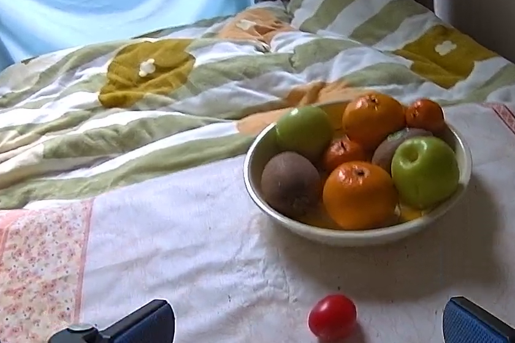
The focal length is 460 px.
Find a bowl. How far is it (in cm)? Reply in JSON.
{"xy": [265, 147], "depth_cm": 43.0}
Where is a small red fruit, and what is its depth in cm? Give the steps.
Pixel: (333, 316)
Opposite edges: (315, 336), (351, 300)
Span in pixels = √((351 − 315)² + (336 − 300)²) = 51 px
True span ≈ 3.3 cm
Depth = focal length × true span / span in pixels = 460 × 3.3 / 51 = 29.8 cm
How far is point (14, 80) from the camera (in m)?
1.15
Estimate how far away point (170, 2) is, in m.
1.44
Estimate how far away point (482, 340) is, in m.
0.11
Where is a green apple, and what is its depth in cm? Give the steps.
Pixel: (425, 164)
Opposite edges: (414, 138), (436, 204)
Span in pixels = √((436 − 414)² + (204 − 138)²) = 70 px
True span ≈ 5.3 cm
Depth = focal length × true span / span in pixels = 460 × 5.3 / 70 = 34.8 cm
